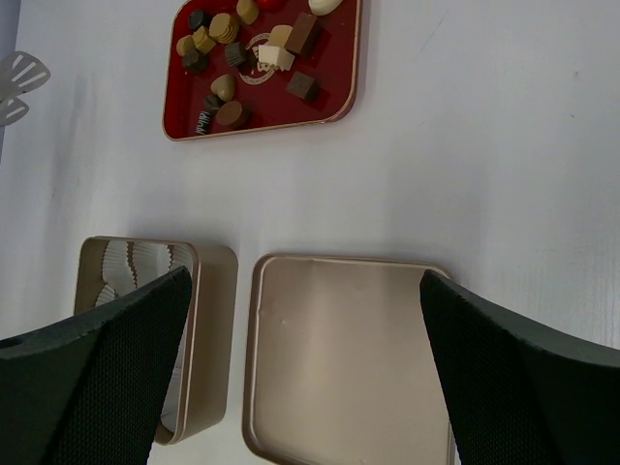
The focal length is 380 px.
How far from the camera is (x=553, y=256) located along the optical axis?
0.834 feet

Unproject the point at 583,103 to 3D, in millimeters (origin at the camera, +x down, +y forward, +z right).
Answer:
(-87, 254, 185)

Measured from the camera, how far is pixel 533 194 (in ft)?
0.86

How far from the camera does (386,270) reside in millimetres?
311

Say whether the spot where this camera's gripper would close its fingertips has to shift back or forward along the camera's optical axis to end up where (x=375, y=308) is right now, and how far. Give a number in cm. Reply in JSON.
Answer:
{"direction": "forward", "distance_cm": 16.3}

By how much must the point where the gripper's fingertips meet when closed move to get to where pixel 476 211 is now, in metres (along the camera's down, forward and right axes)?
(-0.033, 0.132, 0.126)

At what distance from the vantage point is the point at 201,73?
1.437 ft

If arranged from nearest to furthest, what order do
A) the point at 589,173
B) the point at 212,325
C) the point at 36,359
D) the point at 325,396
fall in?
1. the point at 36,359
2. the point at 589,173
3. the point at 325,396
4. the point at 212,325

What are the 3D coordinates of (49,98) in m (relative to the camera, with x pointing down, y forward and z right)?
(-0.218, 0.610, -0.425)

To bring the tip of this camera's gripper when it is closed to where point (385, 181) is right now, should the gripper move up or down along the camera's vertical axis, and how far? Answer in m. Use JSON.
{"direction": "up", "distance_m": 0.060}

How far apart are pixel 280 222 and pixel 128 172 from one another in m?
0.25

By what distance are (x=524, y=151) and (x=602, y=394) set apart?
251mm

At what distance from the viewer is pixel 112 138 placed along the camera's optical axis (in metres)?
0.51

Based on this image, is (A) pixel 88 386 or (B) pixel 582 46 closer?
(A) pixel 88 386

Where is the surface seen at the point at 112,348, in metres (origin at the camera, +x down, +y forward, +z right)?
(0.028, 0.091, -0.048)

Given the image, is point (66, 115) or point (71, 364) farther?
point (66, 115)

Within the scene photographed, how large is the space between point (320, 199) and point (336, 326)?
0.12 meters

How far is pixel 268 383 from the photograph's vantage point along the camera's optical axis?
1.169 ft

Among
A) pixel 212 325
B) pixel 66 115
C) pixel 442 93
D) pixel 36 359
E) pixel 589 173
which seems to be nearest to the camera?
pixel 36 359

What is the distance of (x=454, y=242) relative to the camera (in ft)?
0.94

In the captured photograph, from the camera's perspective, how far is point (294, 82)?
1.138 ft

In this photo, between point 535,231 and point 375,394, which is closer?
point 535,231

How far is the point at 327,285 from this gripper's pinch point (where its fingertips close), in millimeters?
189

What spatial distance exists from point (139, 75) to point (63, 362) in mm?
517

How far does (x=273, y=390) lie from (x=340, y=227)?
165mm

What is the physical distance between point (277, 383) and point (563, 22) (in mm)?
367

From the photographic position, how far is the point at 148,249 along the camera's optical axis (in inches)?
16.03
